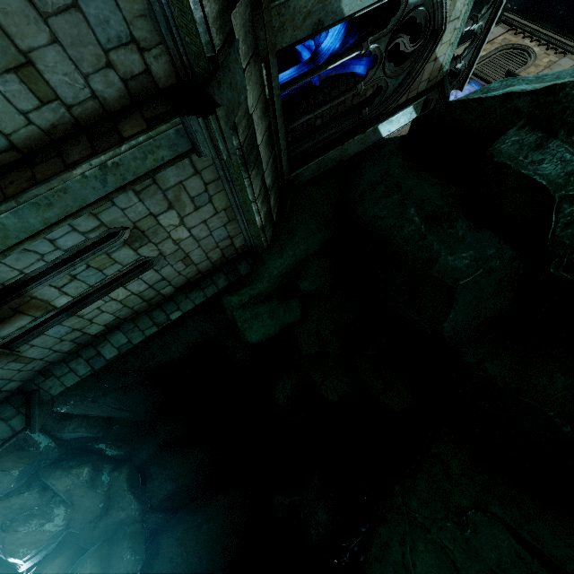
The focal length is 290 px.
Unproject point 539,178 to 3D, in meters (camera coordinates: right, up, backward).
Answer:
(3.36, 1.45, -3.82)

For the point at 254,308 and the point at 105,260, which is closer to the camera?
the point at 105,260

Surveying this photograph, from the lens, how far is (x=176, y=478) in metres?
13.0

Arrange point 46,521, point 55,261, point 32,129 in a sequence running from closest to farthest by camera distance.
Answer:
point 32,129
point 55,261
point 46,521

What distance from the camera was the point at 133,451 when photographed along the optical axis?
533 inches

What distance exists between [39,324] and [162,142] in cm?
437

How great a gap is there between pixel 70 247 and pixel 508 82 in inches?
339

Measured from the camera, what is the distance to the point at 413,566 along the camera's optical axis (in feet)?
17.4

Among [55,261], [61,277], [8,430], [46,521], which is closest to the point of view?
[55,261]

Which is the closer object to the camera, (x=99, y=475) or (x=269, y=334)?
(x=269, y=334)

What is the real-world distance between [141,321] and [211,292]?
5.61ft

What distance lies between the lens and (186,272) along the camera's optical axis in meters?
6.45

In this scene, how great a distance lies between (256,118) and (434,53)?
536 centimetres

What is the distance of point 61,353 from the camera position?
613 centimetres

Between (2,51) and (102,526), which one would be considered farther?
(102,526)

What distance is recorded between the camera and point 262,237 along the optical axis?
6.77 meters

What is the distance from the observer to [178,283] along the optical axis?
6.62 m

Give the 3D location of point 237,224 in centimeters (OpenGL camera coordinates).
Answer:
(-108, 135, -621)

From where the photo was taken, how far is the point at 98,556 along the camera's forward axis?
11.6 m

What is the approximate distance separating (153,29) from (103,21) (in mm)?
473

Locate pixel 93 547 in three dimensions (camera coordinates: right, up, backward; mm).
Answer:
(-8139, -10972, -12086)

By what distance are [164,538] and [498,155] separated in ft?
58.3

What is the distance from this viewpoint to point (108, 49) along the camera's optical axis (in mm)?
2941
